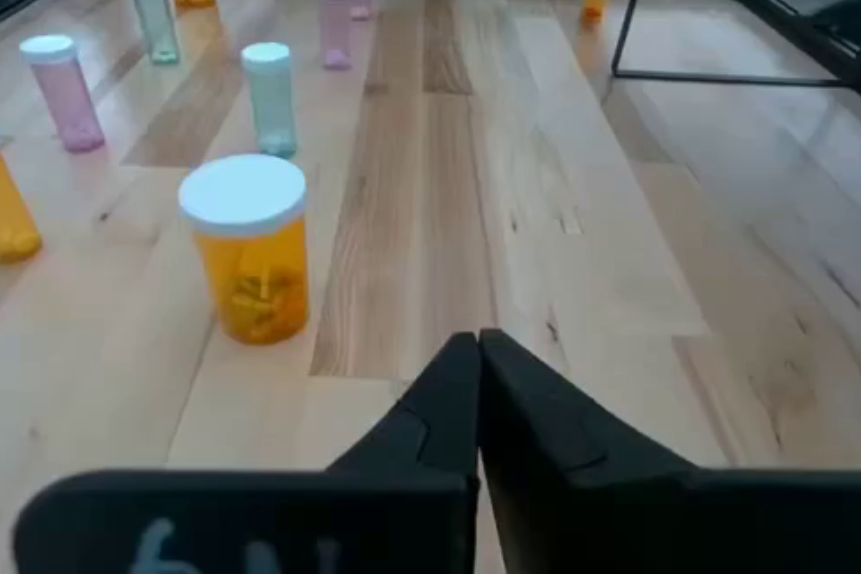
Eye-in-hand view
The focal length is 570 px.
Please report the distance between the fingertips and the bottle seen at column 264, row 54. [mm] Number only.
259
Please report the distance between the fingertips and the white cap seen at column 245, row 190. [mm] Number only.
130
